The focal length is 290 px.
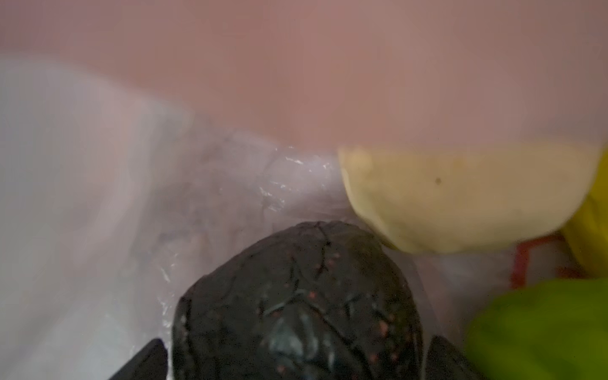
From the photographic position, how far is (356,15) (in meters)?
0.13

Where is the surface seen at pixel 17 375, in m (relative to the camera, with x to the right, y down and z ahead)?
(-0.131, 0.079, 0.126)

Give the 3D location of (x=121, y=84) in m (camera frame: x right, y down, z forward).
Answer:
(-0.087, -0.047, 0.134)

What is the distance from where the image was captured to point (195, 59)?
0.13 m

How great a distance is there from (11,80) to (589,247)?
0.866ft

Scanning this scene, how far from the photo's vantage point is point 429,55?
0.13m

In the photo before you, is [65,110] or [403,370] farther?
[65,110]

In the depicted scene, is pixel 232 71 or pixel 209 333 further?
pixel 232 71

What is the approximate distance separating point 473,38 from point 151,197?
6.40 inches

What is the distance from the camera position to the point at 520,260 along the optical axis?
0.396 ft

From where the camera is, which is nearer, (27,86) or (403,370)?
(403,370)

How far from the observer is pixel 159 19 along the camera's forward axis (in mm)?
135

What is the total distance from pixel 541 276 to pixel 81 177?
207mm

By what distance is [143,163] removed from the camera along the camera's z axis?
0.429 feet

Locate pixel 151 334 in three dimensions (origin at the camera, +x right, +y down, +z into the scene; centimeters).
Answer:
(-6.9, 6.0, 12.6)

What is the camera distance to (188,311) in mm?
82

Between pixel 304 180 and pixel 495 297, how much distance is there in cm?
9.0

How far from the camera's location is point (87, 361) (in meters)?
0.13

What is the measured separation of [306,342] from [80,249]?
0.395 feet

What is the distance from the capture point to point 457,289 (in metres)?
0.12

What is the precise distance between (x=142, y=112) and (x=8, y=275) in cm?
9.5
